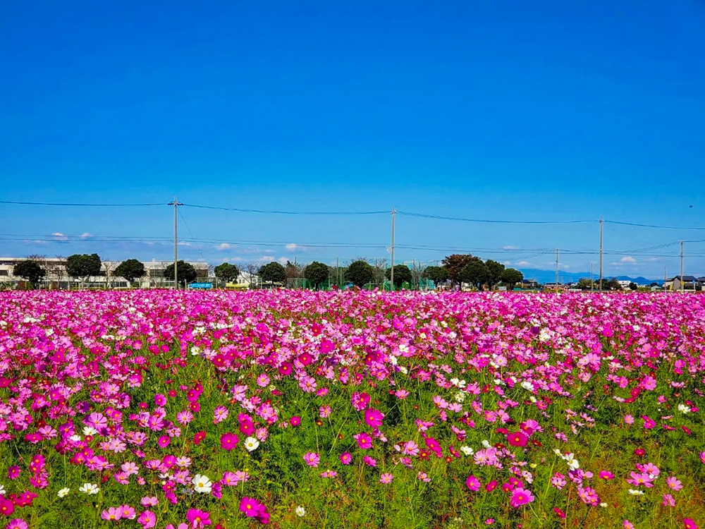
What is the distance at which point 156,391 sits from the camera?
4.74m

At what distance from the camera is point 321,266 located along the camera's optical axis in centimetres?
6231

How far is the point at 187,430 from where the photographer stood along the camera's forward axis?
12.7ft

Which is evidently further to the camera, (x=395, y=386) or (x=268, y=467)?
(x=395, y=386)

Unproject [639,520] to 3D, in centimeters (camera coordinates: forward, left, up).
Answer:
(350, -183, -163)

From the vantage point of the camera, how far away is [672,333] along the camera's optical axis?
7.00 meters

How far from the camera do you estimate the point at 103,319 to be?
708cm

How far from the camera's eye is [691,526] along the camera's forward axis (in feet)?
9.41

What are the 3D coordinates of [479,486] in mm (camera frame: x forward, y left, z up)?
(3102, -712, -1248)

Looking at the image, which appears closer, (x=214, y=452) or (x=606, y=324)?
(x=214, y=452)

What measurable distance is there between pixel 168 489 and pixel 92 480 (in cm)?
77

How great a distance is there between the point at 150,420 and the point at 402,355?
2.14 meters

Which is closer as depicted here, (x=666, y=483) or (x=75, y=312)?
(x=666, y=483)

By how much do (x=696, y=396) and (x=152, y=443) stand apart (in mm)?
5182

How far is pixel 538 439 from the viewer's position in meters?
4.43

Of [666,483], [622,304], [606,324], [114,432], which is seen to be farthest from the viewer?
[622,304]

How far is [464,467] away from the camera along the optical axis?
3.79 meters

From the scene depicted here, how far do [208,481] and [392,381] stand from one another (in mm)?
1714

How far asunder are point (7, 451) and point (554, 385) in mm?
3949

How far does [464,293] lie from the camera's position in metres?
14.7

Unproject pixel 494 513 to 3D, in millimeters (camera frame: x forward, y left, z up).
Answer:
(3357, -866, -1514)

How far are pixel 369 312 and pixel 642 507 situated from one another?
5.73 meters

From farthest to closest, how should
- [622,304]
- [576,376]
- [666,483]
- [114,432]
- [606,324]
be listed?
[622,304], [606,324], [576,376], [666,483], [114,432]
